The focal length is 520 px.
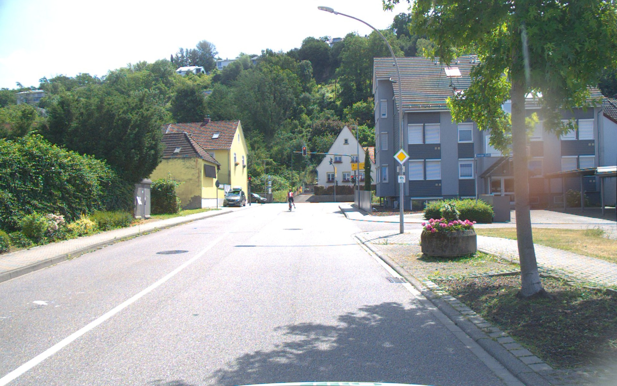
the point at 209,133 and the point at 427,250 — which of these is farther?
the point at 209,133

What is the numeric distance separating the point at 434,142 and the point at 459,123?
31.3 meters

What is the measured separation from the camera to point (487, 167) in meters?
38.8

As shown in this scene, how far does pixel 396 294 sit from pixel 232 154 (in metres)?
53.2

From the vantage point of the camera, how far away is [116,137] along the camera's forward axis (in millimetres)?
24125

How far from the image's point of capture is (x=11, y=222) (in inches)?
615

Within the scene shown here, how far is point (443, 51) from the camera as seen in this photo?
8.02m

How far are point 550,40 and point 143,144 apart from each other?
22.2 meters

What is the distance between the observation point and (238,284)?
28.9 ft

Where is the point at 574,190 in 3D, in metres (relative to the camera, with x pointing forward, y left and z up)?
(37.66, -18.96, -0.06)

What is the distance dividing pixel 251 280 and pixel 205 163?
4121 cm

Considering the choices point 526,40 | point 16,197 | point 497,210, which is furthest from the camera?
point 497,210

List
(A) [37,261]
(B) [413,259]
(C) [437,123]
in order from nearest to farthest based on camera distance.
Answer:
(B) [413,259] → (A) [37,261] → (C) [437,123]

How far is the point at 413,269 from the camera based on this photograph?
1002 cm

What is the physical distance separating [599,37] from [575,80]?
0.64 meters

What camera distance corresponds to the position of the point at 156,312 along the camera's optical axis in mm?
6612

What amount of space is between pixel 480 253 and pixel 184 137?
43.5m

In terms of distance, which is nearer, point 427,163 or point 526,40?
point 526,40

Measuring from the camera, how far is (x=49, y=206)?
17.7 meters

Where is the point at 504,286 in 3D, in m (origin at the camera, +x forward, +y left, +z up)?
(7.74, -2.84, -1.38)

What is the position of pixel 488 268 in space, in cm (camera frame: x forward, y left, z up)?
(957, -322, -138)

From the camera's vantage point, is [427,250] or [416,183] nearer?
[427,250]

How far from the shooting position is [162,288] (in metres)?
8.41
